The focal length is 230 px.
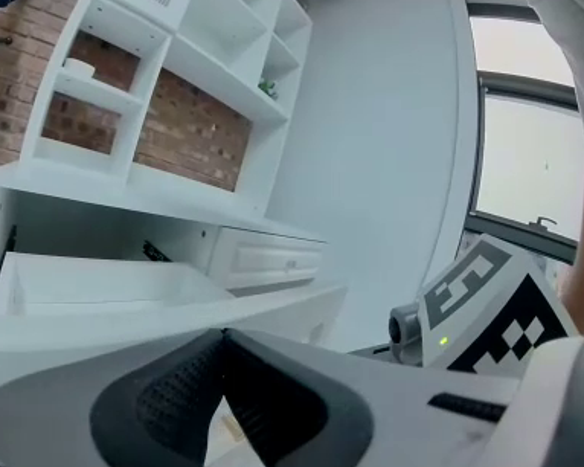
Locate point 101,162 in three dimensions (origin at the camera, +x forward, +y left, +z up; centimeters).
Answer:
(61.6, 66.6, 25.6)

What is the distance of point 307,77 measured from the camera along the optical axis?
144.8 centimetres

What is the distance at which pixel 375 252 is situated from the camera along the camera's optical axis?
1209mm

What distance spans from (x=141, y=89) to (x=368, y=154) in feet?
3.714

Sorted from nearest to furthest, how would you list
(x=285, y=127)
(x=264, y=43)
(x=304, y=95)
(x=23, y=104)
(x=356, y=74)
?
(x=23, y=104) < (x=264, y=43) < (x=285, y=127) < (x=356, y=74) < (x=304, y=95)

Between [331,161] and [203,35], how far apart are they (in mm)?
949

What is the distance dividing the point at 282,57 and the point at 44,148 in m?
1.154

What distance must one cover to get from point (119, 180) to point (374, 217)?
1.150 meters

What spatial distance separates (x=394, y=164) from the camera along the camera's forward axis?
1195 mm

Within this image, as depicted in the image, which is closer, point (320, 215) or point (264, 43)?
point (264, 43)

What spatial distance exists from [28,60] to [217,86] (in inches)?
30.09

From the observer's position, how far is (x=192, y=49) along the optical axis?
23.45 inches

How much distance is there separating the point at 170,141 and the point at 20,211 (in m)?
0.715

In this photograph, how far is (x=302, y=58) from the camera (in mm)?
1099

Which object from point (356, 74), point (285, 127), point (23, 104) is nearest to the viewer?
point (23, 104)

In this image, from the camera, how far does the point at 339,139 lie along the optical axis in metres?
1.334

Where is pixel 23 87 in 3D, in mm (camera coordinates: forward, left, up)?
(341, 848, 495)

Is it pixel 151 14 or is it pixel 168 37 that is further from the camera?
pixel 168 37

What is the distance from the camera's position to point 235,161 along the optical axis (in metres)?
1.294

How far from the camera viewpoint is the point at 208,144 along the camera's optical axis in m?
1.095

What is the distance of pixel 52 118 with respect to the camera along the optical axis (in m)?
0.464

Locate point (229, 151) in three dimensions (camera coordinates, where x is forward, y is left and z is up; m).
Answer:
(1.231, 0.339, 0.467)

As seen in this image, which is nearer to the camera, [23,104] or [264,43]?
[23,104]
